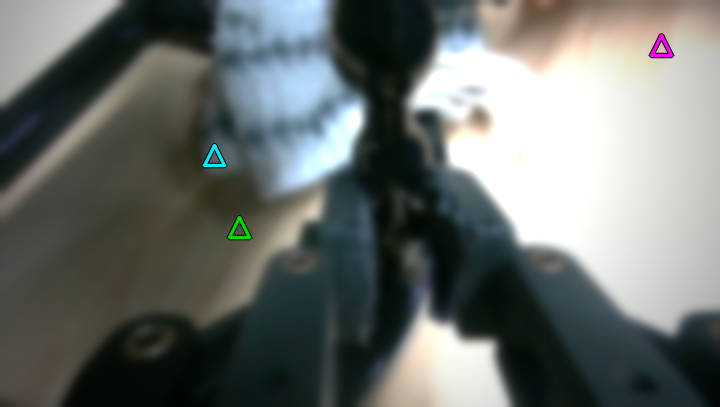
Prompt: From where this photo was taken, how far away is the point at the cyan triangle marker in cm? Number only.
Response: 16.0

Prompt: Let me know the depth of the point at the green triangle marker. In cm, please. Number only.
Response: 17.0

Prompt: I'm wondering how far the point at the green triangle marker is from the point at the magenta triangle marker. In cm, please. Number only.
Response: 22.9

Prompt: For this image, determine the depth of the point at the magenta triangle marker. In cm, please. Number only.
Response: 20.5

